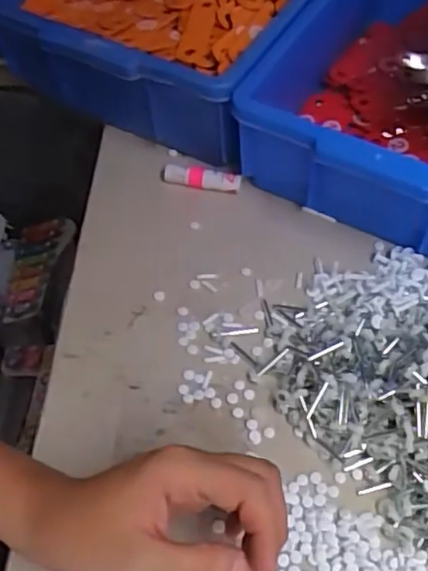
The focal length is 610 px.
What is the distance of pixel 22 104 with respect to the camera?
105.8 cm

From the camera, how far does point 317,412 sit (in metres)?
0.402

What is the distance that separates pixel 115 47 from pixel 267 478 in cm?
34.9

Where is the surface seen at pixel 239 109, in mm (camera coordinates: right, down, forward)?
(20, -131, 457)

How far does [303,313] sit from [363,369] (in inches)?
2.59

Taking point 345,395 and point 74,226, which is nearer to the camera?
point 345,395

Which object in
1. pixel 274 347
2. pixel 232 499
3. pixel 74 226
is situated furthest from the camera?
pixel 74 226

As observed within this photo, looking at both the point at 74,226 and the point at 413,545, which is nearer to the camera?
the point at 413,545

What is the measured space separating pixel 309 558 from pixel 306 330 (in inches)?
6.06

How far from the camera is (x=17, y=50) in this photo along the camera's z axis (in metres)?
0.564

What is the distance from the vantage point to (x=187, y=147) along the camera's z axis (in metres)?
0.548

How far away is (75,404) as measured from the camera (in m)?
0.436

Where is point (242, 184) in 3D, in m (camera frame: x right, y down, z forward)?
(0.026, -0.088, 0.532)

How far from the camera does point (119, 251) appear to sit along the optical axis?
50.3 cm

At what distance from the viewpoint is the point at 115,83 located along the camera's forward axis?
1.665 ft

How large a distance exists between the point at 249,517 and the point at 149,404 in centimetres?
14.4

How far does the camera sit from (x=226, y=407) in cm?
42.2

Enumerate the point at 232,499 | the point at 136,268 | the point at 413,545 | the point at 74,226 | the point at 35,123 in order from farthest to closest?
the point at 74,226 → the point at 35,123 → the point at 136,268 → the point at 413,545 → the point at 232,499

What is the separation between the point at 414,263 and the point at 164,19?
0.320m

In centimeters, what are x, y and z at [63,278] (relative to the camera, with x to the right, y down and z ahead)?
(-27.6, -1.4, 117.8)

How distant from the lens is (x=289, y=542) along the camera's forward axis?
37.3cm

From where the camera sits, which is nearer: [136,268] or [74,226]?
[136,268]

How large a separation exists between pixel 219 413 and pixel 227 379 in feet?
0.084
